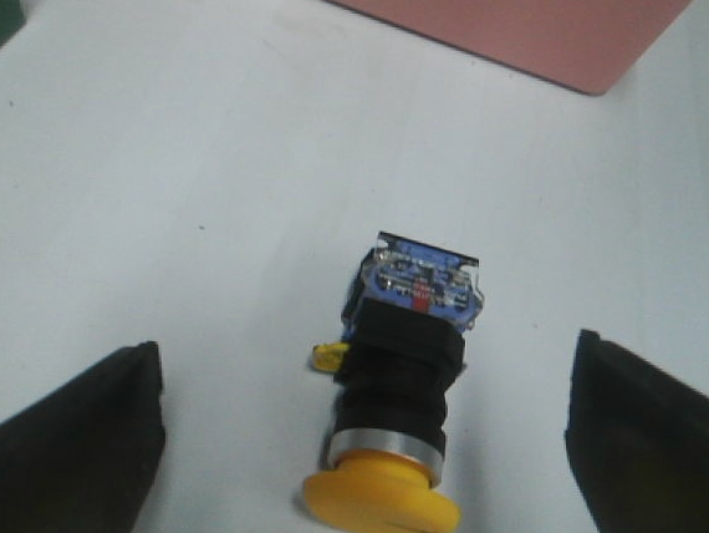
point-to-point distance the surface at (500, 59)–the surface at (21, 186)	0.197 m
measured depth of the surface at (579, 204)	0.245 m
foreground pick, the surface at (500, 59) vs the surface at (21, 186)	the surface at (21, 186)
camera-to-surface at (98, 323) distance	0.184 m
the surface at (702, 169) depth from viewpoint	0.270 m
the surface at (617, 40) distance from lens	0.244 m
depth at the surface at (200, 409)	0.178 m
